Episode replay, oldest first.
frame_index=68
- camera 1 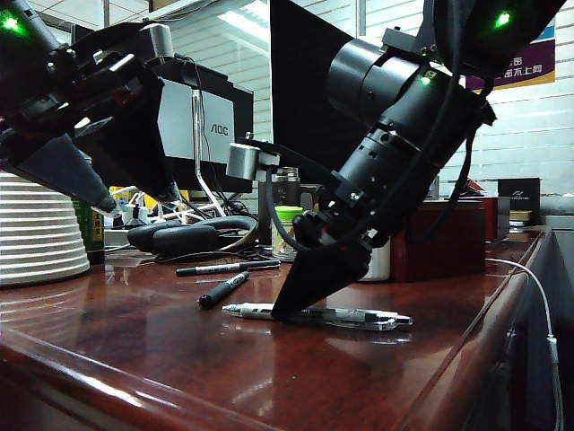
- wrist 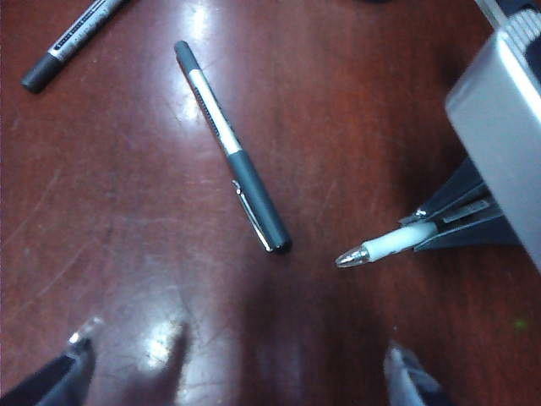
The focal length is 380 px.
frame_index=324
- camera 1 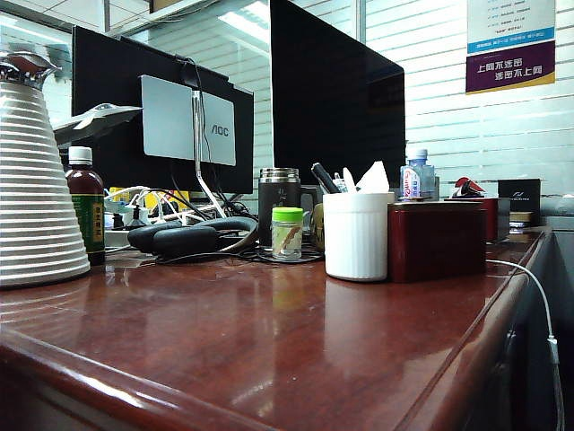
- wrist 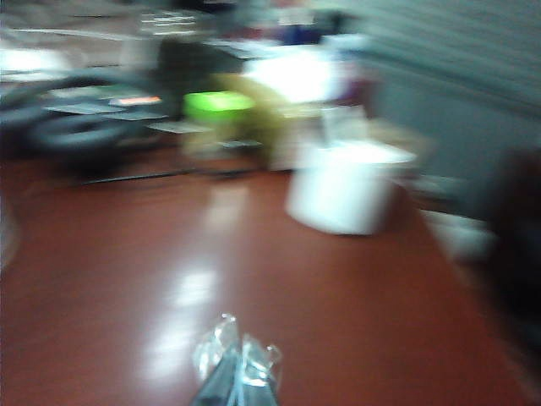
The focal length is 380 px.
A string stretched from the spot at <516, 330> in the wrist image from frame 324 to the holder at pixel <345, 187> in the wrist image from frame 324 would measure 1.41 m.
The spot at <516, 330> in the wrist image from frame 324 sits 1.45 m from the camera.
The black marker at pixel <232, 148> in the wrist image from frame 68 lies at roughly 0.21 m from the camera.
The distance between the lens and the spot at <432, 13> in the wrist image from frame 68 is 0.26 m.
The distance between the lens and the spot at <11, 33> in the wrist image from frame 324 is 0.76 m.
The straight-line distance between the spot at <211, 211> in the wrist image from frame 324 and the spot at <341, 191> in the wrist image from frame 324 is 0.15 m.
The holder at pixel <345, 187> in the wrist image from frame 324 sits 0.42 m from the camera.
